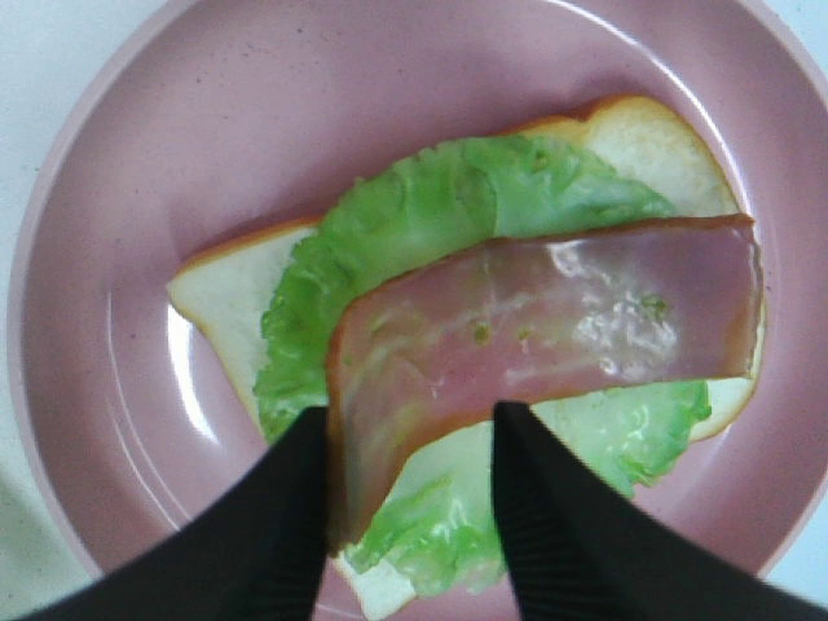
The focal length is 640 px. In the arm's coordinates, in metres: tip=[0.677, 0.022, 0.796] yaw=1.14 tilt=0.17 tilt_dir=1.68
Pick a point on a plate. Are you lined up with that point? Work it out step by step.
Plate: at (242, 110)
Where the gripper would land: (411, 449)
Error right in the picture ≈ -0.033 m
Error up in the picture ≈ 0.060 m
Picture right, in the arm's axes = (cos(yaw), sin(yaw)) = (cos(1.14), sin(1.14)) = (0.418, 0.909)
Picture up, in the arm's axes = (-sin(yaw), cos(yaw)) = (-0.909, 0.418)
Move = error right × picture right + error up × picture up = -0.033 × (0.418, 0.909) + 0.060 × (-0.909, 0.418) = (-0.068, -0.005) m
Target = tip + move = (0.677, 0.022) + (-0.068, -0.005) = (0.609, 0.017) m
Distance to move = √((-0.068)² + (-0.005)²) = 0.068 m
Lined up (within 0.02 m)? 0.068 ≥ 0.02, so no
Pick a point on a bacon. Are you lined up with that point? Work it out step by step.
Bacon: at (653, 300)
Where the gripper would land: (411, 449)
Error right in the picture ≈ 0.063 m
Error up in the picture ≈ 0.019 m
Picture right, in the arm's axes = (cos(yaw), sin(yaw)) = (cos(1.14), sin(1.14)) = (0.418, 0.909)
Picture up, in the arm's axes = (-sin(yaw), cos(yaw)) = (-0.909, 0.418)
Move = error right × picture right + error up × picture up = 0.063 × (0.418, 0.909) + 0.019 × (-0.909, 0.418) = (0.009, 0.065) m
Target = tip + move = (0.677, 0.022) + (0.009, 0.065) = (0.686, 0.087) m
Distance to move = √(0.009² + 0.065²) = 0.066 m
Lined up (within 0.02 m)? 0.066 ≥ 0.02, so no
